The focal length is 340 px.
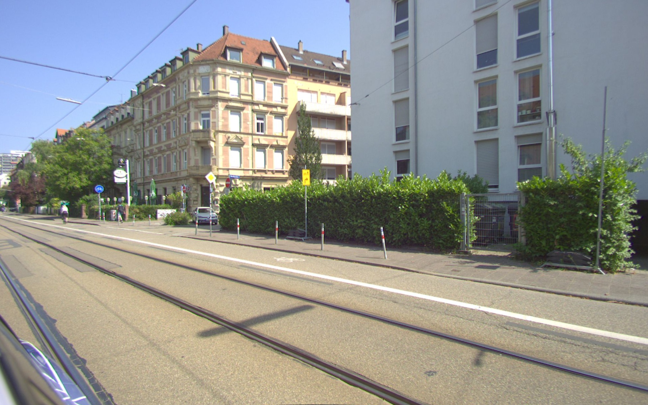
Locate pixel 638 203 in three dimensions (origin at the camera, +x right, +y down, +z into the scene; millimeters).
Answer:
(7533, 46, 7946)

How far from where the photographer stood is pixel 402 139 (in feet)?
58.6

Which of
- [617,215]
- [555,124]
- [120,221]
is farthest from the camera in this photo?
[120,221]

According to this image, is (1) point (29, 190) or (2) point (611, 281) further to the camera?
(1) point (29, 190)

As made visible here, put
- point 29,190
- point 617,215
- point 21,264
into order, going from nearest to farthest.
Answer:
point 617,215
point 21,264
point 29,190

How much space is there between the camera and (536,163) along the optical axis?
14.0 m

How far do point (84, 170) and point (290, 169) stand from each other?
26.1 m

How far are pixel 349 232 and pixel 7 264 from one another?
10.5 meters

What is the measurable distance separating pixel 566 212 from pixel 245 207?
1336 centimetres

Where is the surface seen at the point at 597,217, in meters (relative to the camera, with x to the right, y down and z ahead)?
(6.47, 0.38, 7.83)

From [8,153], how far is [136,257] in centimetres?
4980

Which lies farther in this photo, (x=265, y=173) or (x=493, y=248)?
(x=265, y=173)

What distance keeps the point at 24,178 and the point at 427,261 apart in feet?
251

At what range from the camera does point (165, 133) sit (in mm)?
38917

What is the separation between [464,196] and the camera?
1000cm

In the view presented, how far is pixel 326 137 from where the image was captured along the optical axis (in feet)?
124

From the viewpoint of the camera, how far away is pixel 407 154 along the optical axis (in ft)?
58.4

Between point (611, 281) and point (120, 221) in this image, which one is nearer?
point (611, 281)

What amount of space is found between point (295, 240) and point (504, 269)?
798cm

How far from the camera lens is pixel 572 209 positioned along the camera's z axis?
323 inches

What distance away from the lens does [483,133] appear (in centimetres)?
1502

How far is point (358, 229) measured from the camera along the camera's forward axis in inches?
490

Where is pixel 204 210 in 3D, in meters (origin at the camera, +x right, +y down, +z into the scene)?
(-10.08, 0.77, 29.58)
